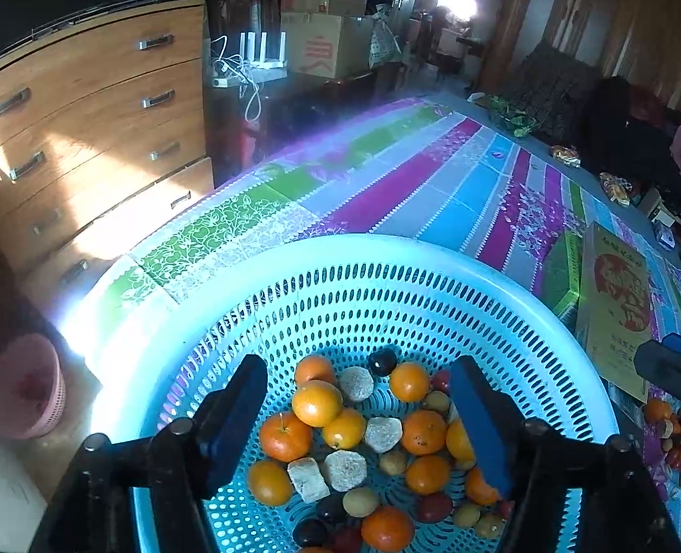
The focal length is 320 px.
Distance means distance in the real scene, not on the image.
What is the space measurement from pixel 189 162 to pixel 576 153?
1.381 metres

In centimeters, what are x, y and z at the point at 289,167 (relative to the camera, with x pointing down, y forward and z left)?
(-17.9, 50.3, 8.4)

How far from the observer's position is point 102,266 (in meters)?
0.816

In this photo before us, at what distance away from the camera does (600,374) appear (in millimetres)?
232

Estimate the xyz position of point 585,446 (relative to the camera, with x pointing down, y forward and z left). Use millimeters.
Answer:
(46, 58, -65)

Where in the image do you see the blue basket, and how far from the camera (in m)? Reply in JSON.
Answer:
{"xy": [338, 261], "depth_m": 0.250}

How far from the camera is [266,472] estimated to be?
194mm

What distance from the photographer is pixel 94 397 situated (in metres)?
0.228

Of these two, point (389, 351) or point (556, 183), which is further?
point (556, 183)

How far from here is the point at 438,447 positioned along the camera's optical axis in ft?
0.735

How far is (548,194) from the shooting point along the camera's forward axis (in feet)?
2.214

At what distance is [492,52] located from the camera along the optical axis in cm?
147.4

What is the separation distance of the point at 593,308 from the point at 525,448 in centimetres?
31.3

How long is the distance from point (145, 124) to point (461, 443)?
3.363 ft

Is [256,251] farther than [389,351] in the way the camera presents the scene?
Yes

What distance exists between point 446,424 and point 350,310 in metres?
0.131

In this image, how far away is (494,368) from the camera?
0.901ft

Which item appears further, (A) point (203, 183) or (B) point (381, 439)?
(A) point (203, 183)
